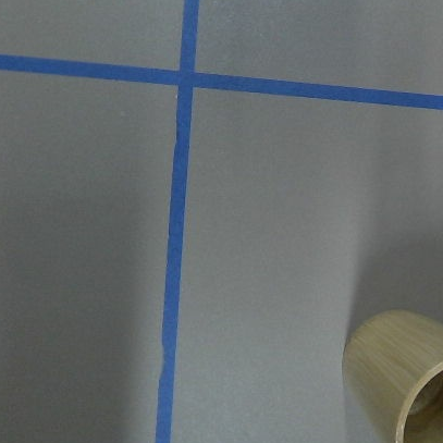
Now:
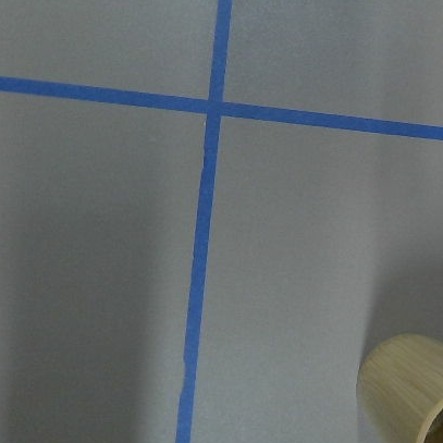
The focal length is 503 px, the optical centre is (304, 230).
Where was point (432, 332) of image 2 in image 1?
[419, 308]
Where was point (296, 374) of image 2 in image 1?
[279, 355]
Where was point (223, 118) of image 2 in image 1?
[196, 89]
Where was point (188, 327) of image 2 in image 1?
[166, 308]
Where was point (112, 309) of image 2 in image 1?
[86, 292]
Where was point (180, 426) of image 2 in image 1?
[160, 410]
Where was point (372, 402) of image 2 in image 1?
[357, 380]
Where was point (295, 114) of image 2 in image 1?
[271, 84]
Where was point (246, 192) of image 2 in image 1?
[222, 167]
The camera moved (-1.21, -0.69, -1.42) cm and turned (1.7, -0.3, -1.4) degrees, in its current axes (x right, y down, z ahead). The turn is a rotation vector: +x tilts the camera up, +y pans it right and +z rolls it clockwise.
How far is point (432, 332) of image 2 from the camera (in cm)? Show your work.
Match in image 1: (419, 308)
Lens distortion: small
Corrected for the turn = (419, 308) rotated by (-1.7, 0.3, 1.4) degrees = (420, 326)
Shift in x = 420 − 432 = -12 px
Pixels from centre = 420 − 304 = 116 px
Depth = (focal length × move right − pixels from centre × move ahead) ÷ shift = (503 × (-1.21) − 116 × (-1.42)) ÷ (-12) = (-608.63 − (-164.72)) ÷ (-12) = -443.91 ÷ (-12) = 37.0 cm
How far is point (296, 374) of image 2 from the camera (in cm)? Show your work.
Match in image 1: (279, 355)
Lens distortion: small
Corrected for the turn = (279, 355) rotated by (-1.7, 0.3, 1.4) degrees = (278, 370)
Shift in x = 278 − 296 = -18 px
Pixels from centre = 278 − 304 = -26 px
Depth = (focal length × move right − pixels from centre × move ahead) ÷ shift = (503 × (-1.21) − (-26) × (-1.42)) ÷ (-18) = (-608.63 − 36.92) ÷ (-18) = -645.55 ÷ (-18) = 35.9 cm
